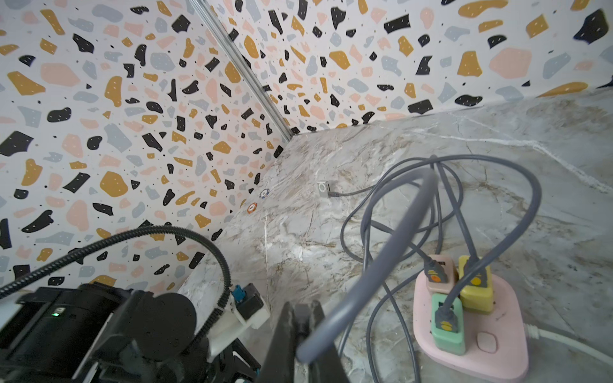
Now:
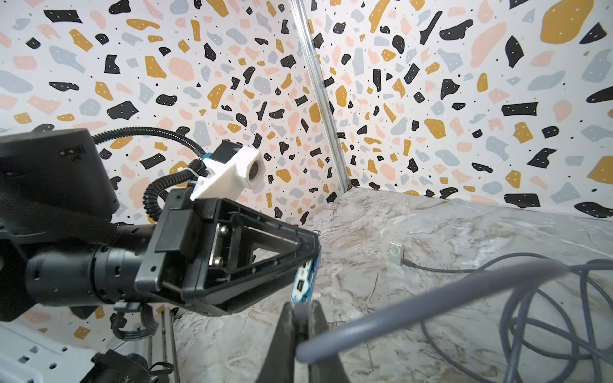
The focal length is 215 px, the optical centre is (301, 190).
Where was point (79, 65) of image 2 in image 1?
out of view
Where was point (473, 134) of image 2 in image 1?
[370, 57]
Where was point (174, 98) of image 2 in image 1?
[67, 110]
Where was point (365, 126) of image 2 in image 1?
[283, 74]
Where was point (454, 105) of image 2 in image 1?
[347, 33]
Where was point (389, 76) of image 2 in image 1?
[284, 15]
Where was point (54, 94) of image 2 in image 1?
out of view
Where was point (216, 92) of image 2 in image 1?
[113, 87]
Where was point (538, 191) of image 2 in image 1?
[429, 96]
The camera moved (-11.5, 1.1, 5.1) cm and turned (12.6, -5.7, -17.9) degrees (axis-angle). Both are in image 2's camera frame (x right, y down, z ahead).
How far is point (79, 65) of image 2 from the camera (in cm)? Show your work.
Match in image 1: out of view, so can't triangulate
Depth by eye ~ 47.4 cm
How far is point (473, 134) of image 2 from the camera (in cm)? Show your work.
Match in image 1: (370, 57)
Lens distortion: small, but non-square pixels can throw off triangulation
Depth by eye ~ 51.4 cm
